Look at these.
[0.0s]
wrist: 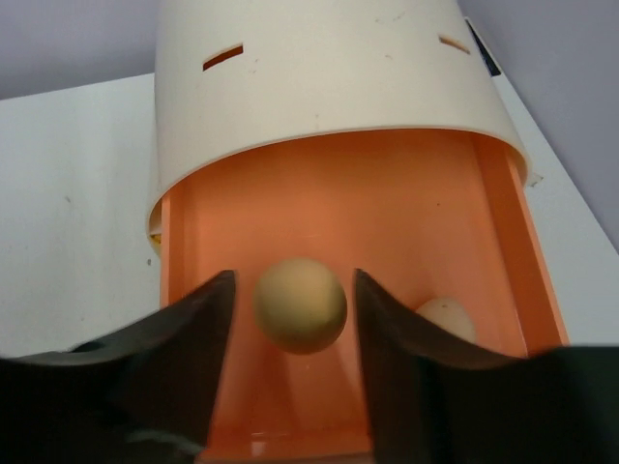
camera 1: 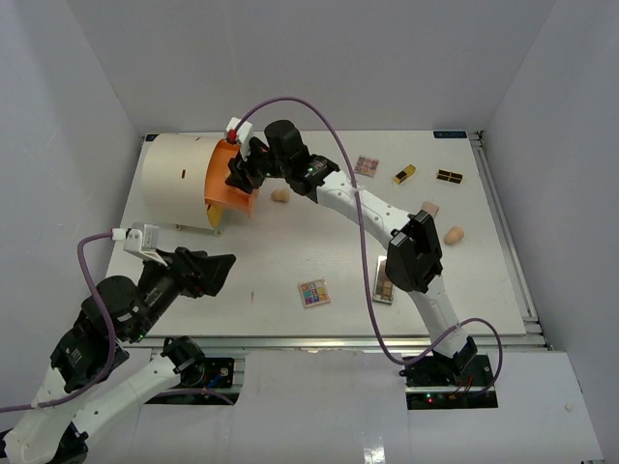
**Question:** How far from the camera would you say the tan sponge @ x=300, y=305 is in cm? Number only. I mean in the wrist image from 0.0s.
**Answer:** 13.8

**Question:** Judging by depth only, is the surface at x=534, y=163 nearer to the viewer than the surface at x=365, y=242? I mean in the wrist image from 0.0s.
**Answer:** Nope

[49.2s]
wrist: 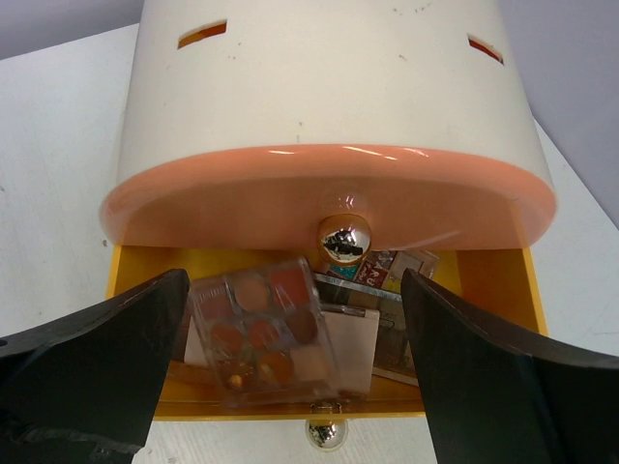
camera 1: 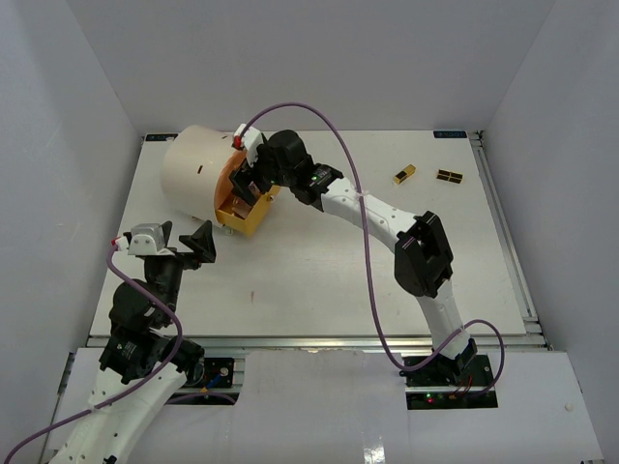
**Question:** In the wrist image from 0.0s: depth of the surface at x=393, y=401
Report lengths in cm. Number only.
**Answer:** 8.2

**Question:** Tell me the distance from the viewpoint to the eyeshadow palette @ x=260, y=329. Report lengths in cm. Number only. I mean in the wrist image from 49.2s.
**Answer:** 19.9

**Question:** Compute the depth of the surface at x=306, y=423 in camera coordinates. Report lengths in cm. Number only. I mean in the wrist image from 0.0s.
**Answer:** 17.9

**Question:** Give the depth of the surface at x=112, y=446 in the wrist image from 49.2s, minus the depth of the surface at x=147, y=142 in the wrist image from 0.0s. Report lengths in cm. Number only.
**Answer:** -34.1

